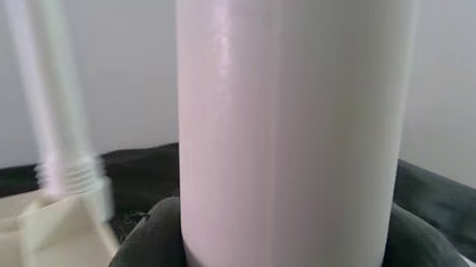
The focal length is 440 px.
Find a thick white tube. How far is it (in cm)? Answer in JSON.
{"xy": [296, 13], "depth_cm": 5.5}
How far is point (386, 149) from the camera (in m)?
0.06
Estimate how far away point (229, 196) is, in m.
0.06
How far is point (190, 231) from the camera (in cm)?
6.9
